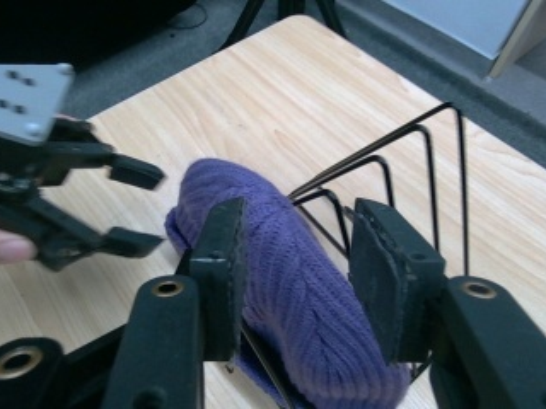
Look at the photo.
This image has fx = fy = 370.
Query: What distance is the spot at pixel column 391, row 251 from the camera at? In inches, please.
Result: 3.1
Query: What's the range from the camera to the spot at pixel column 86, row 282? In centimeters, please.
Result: 33.4
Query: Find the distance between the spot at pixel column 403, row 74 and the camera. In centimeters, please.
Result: 135.0
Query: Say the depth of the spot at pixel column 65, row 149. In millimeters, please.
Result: 244
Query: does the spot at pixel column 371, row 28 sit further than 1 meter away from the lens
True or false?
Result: True.
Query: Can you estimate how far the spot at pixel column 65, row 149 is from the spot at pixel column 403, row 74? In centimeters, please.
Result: 133.8
